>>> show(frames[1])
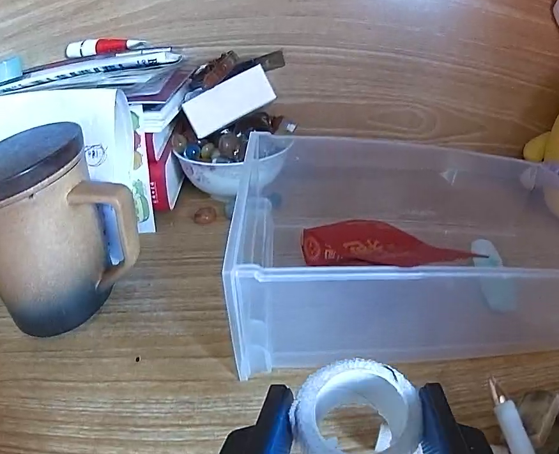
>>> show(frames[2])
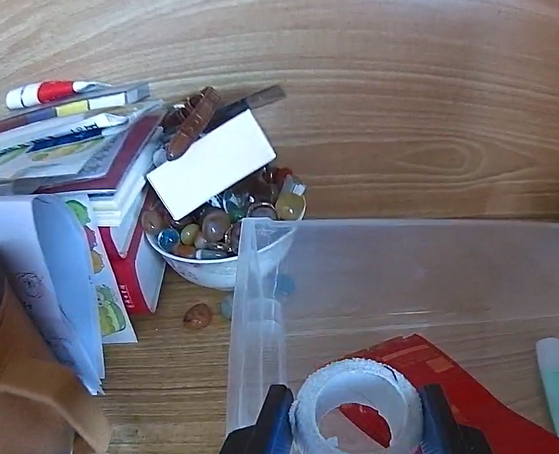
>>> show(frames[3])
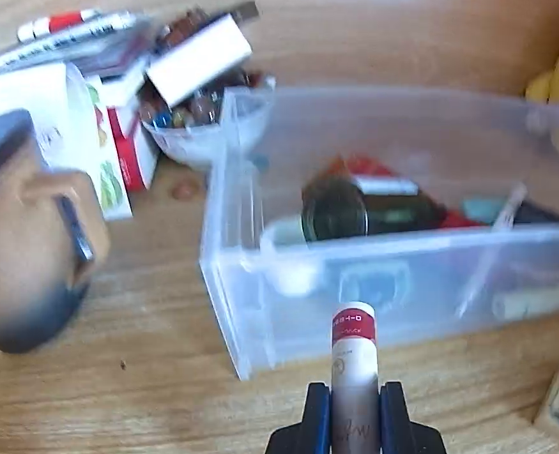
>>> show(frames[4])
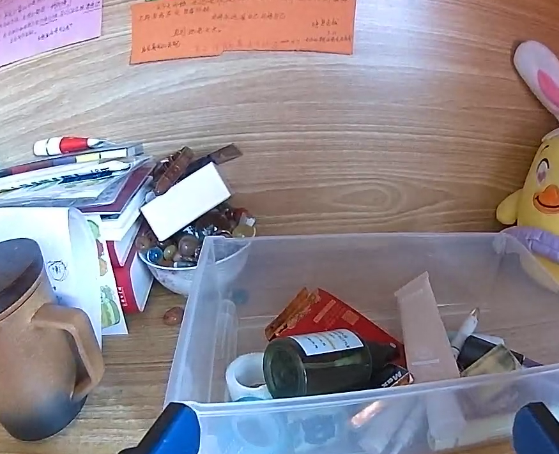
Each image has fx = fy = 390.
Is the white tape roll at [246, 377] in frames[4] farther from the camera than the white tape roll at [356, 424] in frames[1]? Yes.
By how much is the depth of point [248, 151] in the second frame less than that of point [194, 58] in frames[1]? 13.3 cm.
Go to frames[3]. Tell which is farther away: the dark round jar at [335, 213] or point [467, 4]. Point [467, 4].
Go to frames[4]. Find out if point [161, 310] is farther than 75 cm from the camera No.
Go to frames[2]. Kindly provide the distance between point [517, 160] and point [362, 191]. Approx. 14.8 cm.
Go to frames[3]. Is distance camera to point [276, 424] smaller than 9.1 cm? No.
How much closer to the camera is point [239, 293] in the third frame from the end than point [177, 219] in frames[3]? 11.4 cm.
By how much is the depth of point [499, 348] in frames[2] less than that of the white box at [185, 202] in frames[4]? 10.6 cm.
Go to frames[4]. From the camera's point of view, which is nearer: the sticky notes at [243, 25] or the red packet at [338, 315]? The red packet.
